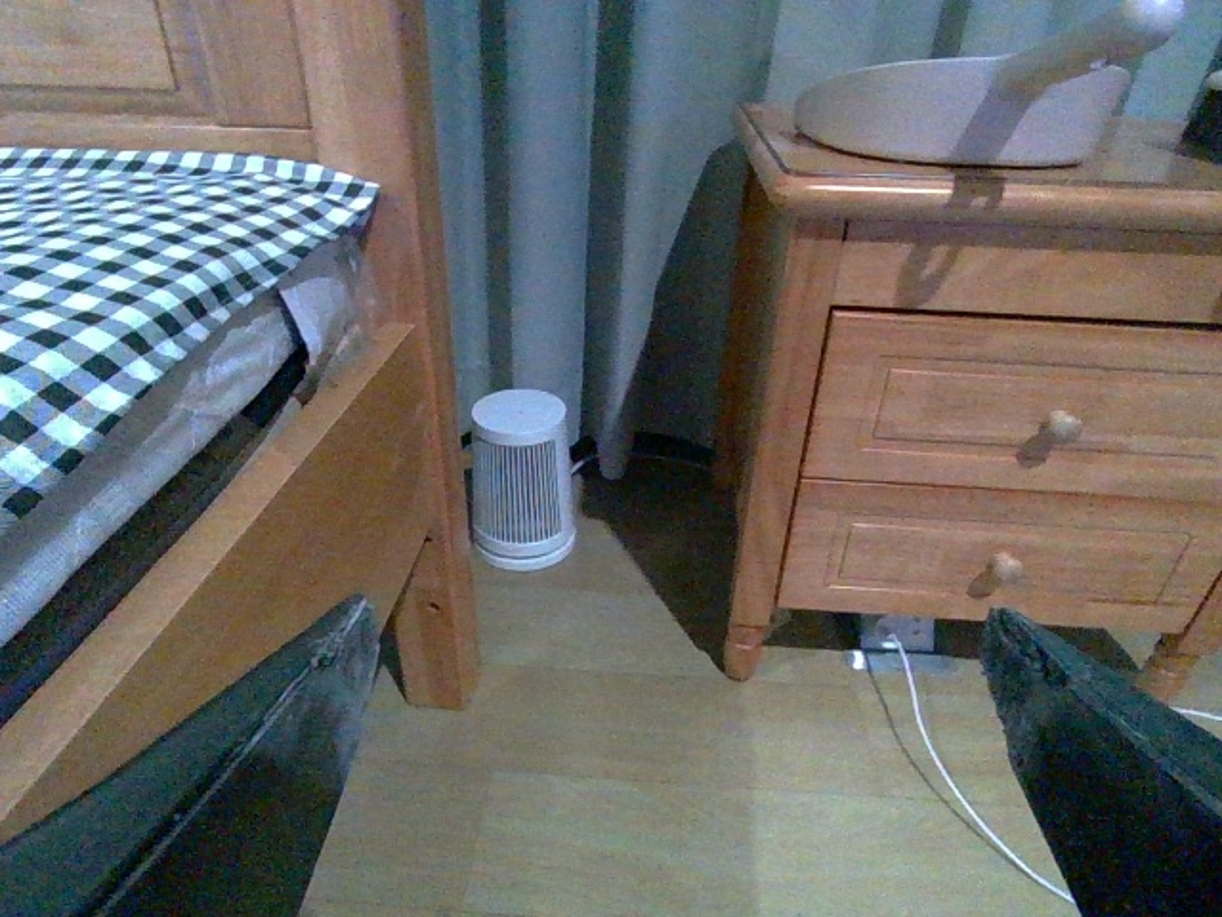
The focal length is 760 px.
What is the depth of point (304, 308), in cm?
40.3
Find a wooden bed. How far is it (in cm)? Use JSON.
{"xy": [365, 518], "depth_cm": 43.7}
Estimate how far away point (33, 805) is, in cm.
20.4
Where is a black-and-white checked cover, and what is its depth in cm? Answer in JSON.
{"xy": [134, 251], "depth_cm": 32.2}
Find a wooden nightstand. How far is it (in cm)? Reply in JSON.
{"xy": [993, 383], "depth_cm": 56.7}
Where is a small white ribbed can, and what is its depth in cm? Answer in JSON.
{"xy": [520, 480], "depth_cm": 87.5}
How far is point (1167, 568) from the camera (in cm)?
63.8
